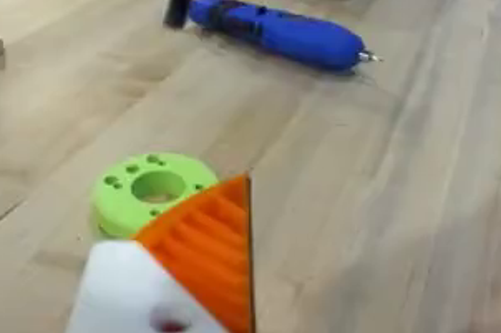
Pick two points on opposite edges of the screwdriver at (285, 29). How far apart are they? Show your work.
True size ~ 4.4 cm
Edges: (277, 54), (291, 13)
Size in the image = sqrt((291 - 277)**2 + (54 - 13)**2) = 43 px
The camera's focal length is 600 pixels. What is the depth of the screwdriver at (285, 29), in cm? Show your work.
Depth = focal length * true size / size in the image = 600 * 4.4 / 43 = 61.4 cm
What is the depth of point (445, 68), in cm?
63.6
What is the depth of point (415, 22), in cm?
73.5
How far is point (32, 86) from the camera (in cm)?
57.0
